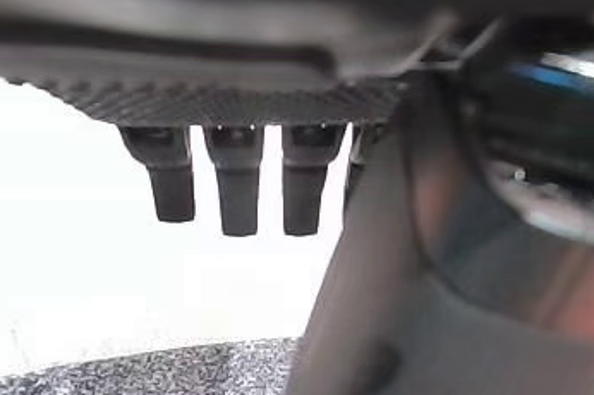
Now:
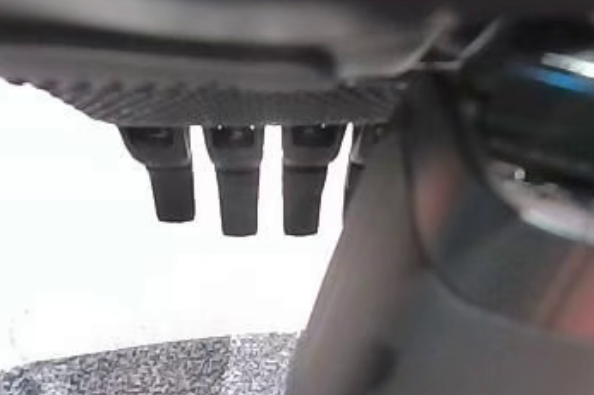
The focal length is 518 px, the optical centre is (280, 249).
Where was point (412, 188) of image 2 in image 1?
on the gripper
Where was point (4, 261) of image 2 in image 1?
[19, 267]
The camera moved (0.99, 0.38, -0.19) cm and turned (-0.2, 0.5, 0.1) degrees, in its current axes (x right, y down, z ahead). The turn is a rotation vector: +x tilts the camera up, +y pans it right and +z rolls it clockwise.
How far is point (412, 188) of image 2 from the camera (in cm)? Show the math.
Same point in image 1: it moves with the camera, so can't triangulate
Depth ≈ 6.3 cm
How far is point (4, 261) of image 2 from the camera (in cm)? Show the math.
Same point in image 1: (19, 267)
Lens distortion: small
Without the rotation = (19, 267) rotated by (0.2, -0.5, -0.1) degrees = (13, 266)
Shift in x = 13 − 4 = 9 px, too small to triangulate
Depth ≈ 49.2 cm
